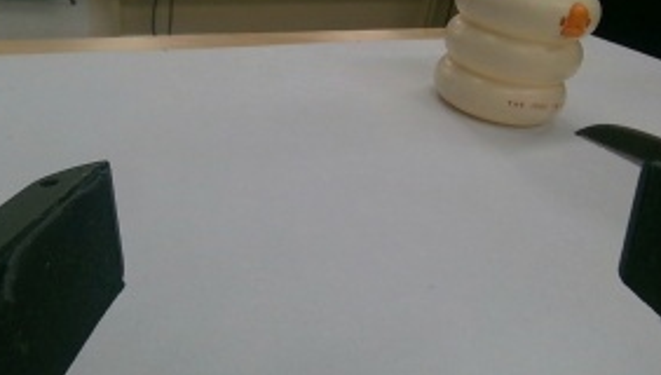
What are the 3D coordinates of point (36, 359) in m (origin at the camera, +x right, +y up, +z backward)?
(-0.038, -0.022, -0.064)

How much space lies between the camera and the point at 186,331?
18.8cm

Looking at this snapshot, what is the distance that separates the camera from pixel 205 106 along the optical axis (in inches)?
13.83

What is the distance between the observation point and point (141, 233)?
0.23m

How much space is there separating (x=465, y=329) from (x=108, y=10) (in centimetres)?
162.7

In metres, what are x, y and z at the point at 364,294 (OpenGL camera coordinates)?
(0.014, -0.045, -0.220)

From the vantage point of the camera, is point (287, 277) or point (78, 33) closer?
point (287, 277)

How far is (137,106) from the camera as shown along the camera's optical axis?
0.34 meters

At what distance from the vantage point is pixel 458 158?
0.34m

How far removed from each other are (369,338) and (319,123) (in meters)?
0.19

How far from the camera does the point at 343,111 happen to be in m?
0.38

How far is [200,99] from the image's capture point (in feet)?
1.18

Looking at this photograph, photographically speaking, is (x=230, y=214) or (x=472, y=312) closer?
(x=472, y=312)

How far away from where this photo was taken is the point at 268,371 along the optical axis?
179 millimetres

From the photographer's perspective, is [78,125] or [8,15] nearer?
[78,125]

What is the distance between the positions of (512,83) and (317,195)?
184 mm

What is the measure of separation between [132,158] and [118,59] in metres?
0.16

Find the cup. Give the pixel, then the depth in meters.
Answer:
(516, 45), 0.355 meters
